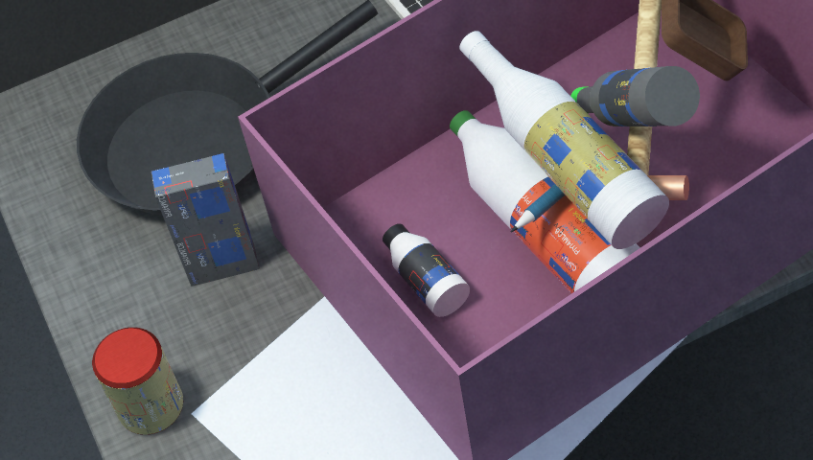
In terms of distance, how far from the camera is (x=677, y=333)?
175.0cm

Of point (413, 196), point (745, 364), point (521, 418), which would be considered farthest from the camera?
point (745, 364)

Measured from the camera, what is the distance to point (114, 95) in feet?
6.612

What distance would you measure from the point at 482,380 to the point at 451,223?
36.3cm

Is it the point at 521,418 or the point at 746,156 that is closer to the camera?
the point at 521,418

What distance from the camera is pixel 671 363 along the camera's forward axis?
278.5cm

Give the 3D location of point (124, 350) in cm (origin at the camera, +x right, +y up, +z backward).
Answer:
(-29.5, -12.6, -170.7)

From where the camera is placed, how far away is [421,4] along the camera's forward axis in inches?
81.47

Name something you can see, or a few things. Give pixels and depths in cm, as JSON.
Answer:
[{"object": "tray", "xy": [706, 35], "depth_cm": 181.7}, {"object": "can", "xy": [138, 380], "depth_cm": 168.5}]

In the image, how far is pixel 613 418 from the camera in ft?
8.981

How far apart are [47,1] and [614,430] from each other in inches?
48.40

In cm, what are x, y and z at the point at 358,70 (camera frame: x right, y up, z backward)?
(-5.3, 17.4, -178.6)

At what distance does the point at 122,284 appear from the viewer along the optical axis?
189.1 centimetres

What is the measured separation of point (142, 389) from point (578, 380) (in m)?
0.451

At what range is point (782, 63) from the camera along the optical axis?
1920mm

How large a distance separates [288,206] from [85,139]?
35.0cm

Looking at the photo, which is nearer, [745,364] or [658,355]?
[658,355]

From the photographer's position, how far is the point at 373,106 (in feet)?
6.054
